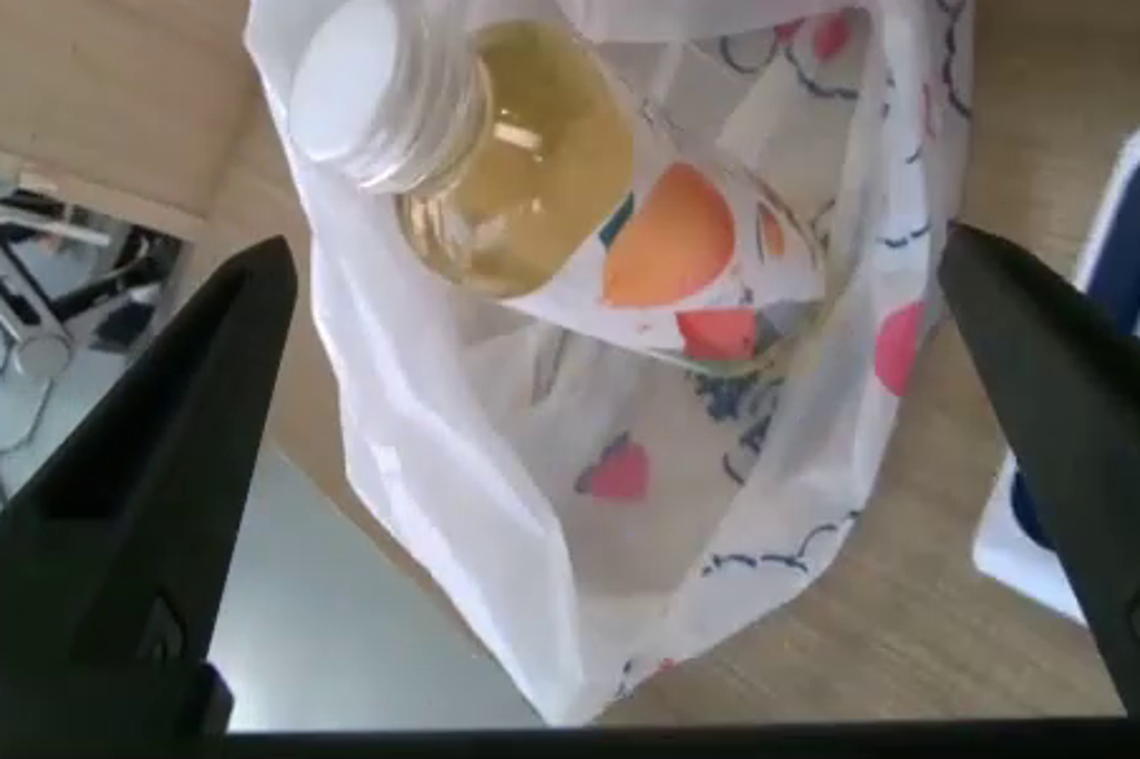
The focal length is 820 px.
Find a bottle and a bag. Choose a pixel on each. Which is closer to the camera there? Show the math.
Bottle: pixel (571, 215), depth ≈ 18.3 cm
Bag: pixel (621, 495), depth ≈ 30.2 cm
Comparison: 18.3 < 30.2
Closer to the camera: bottle
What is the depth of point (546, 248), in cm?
18.5
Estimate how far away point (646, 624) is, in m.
0.230
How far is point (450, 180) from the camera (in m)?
0.174
